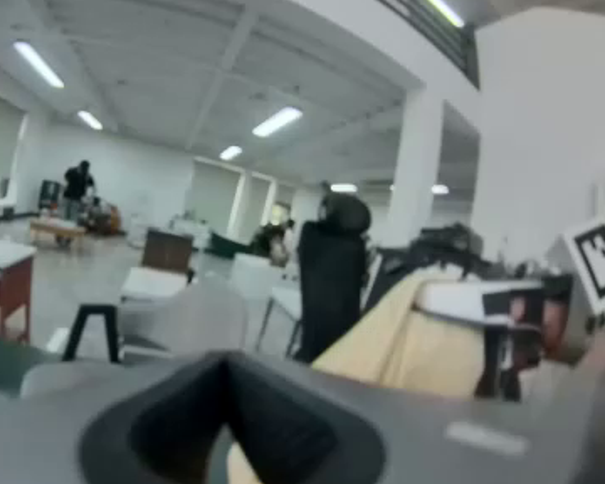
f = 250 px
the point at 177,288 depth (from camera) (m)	1.4
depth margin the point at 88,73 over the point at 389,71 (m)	0.5
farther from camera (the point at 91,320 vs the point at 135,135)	point at 135,135
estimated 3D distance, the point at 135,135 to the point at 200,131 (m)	1.6
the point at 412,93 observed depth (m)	2.0
